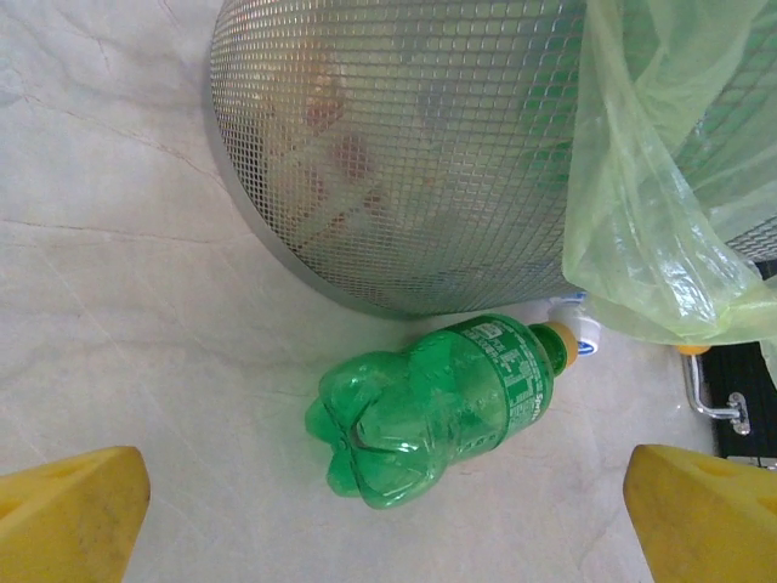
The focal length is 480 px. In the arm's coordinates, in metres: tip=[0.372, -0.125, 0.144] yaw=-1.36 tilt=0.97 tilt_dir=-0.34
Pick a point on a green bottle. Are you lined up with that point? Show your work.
Green bottle: at (401, 415)
Spot straight below the gripper: (195, 465)
Error right in the picture ≈ 0.058 m
Error up in the picture ≈ 0.017 m
Picture right, in the arm's axes = (cos(yaw), sin(yaw)) = (cos(-1.36), sin(-1.36)) = (0.209, -0.978)
Picture up, in the arm's axes = (-sin(yaw), cos(yaw)) = (0.978, 0.209)
Move = error right × picture right + error up × picture up = 0.058 × (0.209, -0.978) + 0.017 × (0.978, 0.209) = (0.029, -0.053) m
New position = tip + move = (0.372, -0.125) + (0.029, -0.053) = (0.401, -0.178) m
Distance to move = √(0.029² + (-0.053)²) = 0.060 m
Lined up (within 0.02 m)? 0.060 ≥ 0.02, so no
